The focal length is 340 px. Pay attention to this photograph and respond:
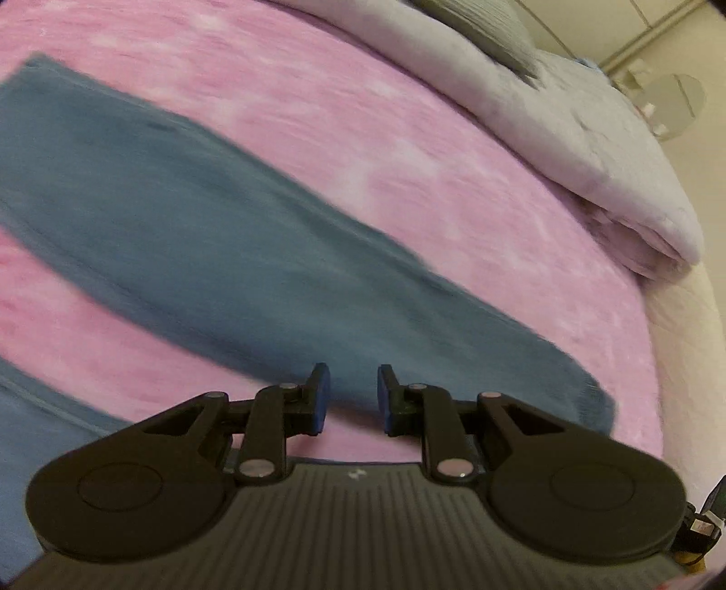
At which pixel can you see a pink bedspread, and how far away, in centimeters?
(363, 135), 36.7 centimeters

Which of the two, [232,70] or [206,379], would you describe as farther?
[232,70]

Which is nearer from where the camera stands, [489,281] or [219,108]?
[219,108]

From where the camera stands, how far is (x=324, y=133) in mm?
336

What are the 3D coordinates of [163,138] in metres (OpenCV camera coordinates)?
(-0.167, -0.134, 0.233)

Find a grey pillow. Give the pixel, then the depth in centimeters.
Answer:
[490, 27], 45.0 centimeters

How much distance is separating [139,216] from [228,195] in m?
0.07

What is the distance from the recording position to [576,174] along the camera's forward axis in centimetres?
55.7

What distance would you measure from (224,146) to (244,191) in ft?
0.17

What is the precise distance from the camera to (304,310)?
24.6cm

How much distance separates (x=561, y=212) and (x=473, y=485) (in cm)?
72.4

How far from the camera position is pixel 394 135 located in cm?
39.8

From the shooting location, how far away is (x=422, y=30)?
0.40 m

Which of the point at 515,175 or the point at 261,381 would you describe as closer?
the point at 261,381

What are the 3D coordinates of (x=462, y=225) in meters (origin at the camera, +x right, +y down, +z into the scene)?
(0.127, -0.089, 0.408)

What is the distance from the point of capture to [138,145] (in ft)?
0.72

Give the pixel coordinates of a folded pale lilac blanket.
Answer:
[566,150]

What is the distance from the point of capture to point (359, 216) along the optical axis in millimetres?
323

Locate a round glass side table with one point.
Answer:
(676,105)

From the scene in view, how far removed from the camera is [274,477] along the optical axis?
0.06m

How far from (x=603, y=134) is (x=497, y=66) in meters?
0.34
